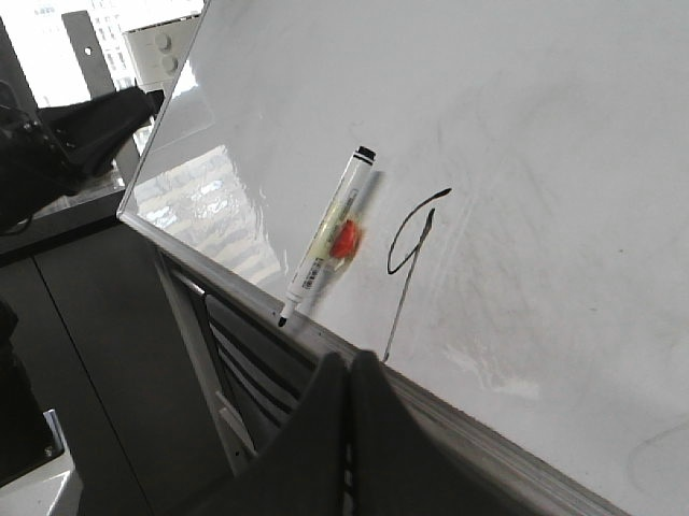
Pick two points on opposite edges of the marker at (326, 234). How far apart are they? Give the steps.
True span ≈ 13.7 cm
Opposite edges: (282, 326), (368, 149)
Span in pixels = sqrt((368 - 282)^2 + (326 - 149)^2) = 197 px
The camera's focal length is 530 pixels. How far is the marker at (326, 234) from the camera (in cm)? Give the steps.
Distance = focal length * true span / span in pixels = 530 * 13.7 / 197 = 36.9 cm
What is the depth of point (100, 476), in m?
1.22
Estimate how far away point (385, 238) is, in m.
0.35
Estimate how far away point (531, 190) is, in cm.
27.3
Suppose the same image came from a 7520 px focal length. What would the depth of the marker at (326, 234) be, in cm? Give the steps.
Distance = focal length * true span / span in pixels = 7520 * 13.7 / 197 = 523.0 cm
